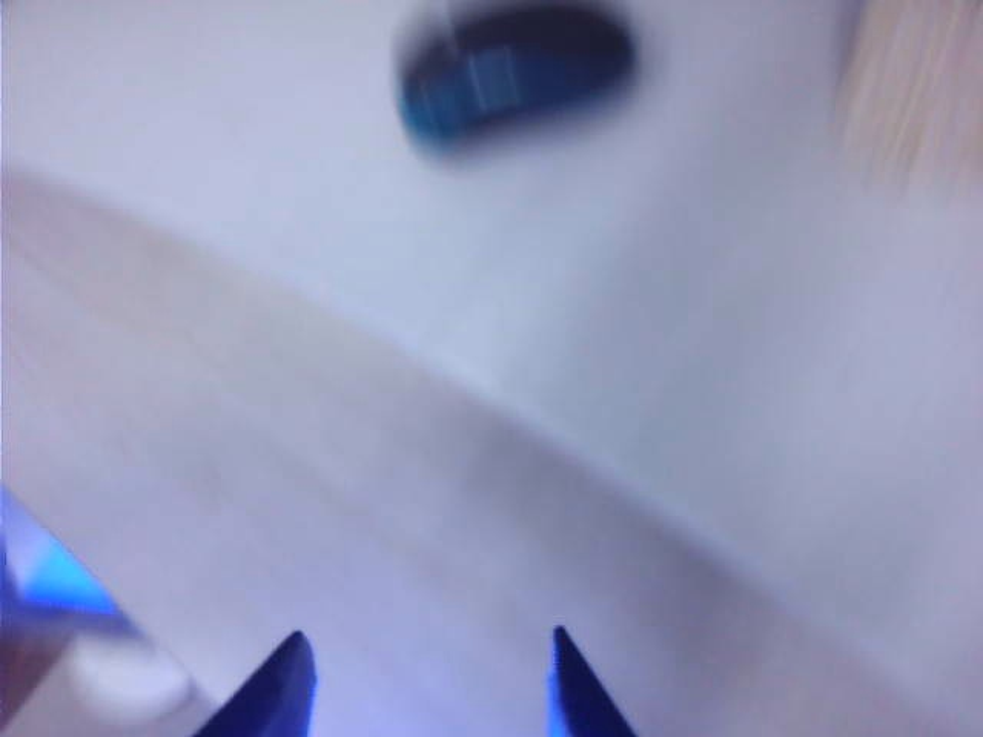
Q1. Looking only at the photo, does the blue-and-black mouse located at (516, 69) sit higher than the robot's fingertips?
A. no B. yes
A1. B

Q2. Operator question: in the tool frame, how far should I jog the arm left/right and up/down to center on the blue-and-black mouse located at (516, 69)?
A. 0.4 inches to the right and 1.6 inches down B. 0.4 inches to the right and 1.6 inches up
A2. B

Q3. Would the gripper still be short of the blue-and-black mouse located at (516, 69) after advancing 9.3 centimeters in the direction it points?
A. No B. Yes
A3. B

